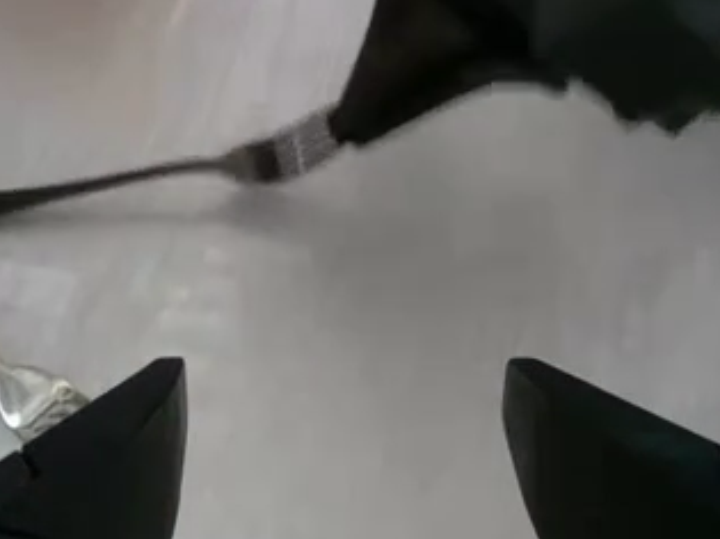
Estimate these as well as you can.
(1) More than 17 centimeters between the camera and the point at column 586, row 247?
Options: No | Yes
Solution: Yes
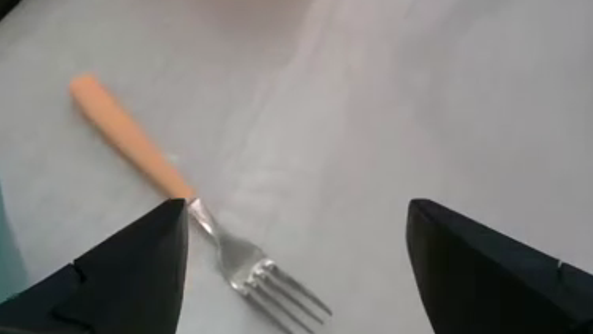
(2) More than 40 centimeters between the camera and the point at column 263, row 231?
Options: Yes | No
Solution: No
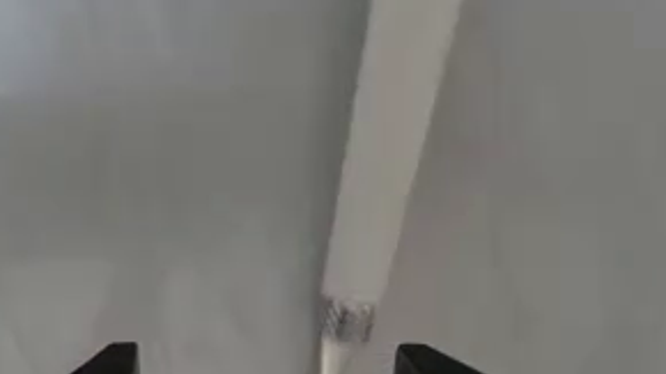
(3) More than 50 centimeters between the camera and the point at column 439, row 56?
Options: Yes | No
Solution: No
